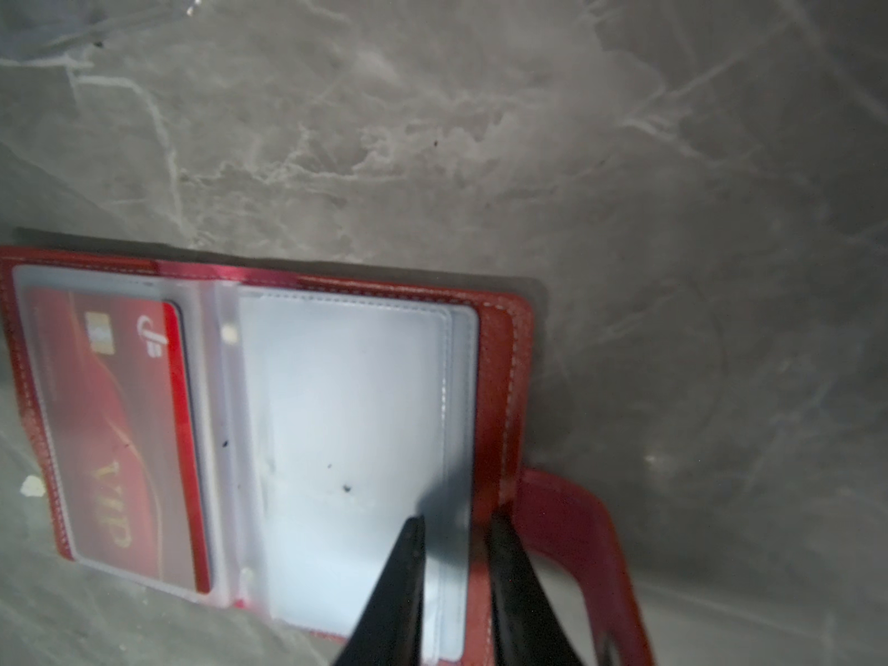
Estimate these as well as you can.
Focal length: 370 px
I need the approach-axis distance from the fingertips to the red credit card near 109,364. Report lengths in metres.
Approx. 0.033 metres

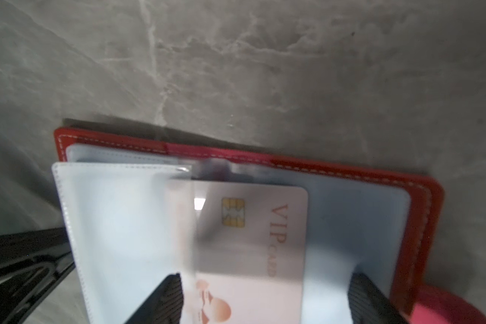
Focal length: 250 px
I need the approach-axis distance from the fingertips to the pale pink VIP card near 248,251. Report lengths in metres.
Approx. 0.011 metres

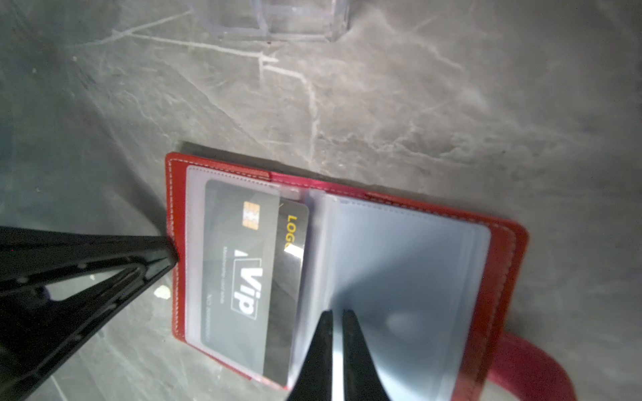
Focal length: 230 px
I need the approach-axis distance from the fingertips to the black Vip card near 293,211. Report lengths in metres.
Approx. 0.019 metres

